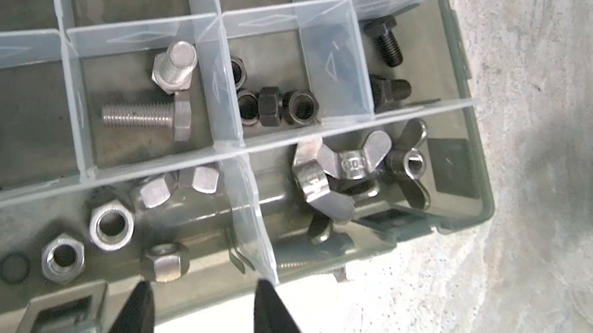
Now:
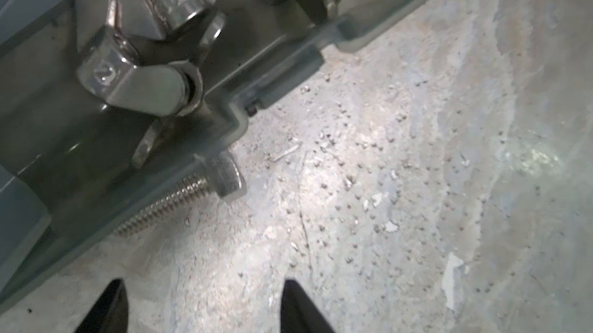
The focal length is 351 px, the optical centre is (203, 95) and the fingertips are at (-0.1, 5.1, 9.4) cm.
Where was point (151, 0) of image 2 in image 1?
[338, 157]
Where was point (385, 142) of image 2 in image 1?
[416, 285]
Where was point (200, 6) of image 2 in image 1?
[364, 173]
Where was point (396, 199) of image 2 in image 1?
[413, 323]
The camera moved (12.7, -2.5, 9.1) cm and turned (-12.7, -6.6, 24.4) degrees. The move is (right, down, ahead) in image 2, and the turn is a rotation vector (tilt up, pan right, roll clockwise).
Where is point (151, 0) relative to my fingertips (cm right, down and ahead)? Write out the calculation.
In image 1: (338, 157)
Lens distortion: small
Corrected for the turn = (338, 157) rotated by (12.7, 6.6, -24.4) degrees = (384, 8)
Shift in x = 384 - 151 = 233 px
Pixels from centre = 384 - 203 = 181 px
Depth = (focal length × move right - pixels from centre × move ahead) / shift = (351 × 12.7 - 181 × 9.1) / 233 = (4457.7 - 1647.1) / 233 = 2810.6 / 233 = 12.1 cm
Right of the camera ≈ -1.8 cm
Down from the camera ≈ -3.1 cm
From the fingertips = (right, down, depth) - fingertips = (-1.8, -3.1, 12.1) - (-0.1, 5.1, 9.4) = (-1.7, -8.2, 2.7) cm
Would closing now pinch that exact spot? no
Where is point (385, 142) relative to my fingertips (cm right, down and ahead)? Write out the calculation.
In image 1: (416, 285)
Lens distortion: small
Corrected for the turn = (416, 285) rotated by (12.7, 6.6, -24.4) degrees = (505, 96)
Shift in x = 505 - 385 = 120 px
Pixels from centre = 505 - 203 = 302 px
Depth = (focal length × move right - pixels from centre × move ahead) / shift = (351 × 12.7 - 302 × 9.1) / 120 = (4457.7 - 2748.2) / 120 = 1709.5 / 120 = 14.2 cm
Right of the camera = (x - centre x) × depth / focal length = (385 - 203) × 14.2 / 351 = 7.4 cm
Down from the camera = (y - centre y) × depth / focal length = (142 - 95) × 14.2 / 351 = 1.9 cm
From the fingertips = (right, down, depth) - fingertips = (7.4, 1.9, 14.2) - (-0.1, 5.1, 9.4) = (7.5, -3.2, 4.8) cm
Would closing now pinch that exact spot? no
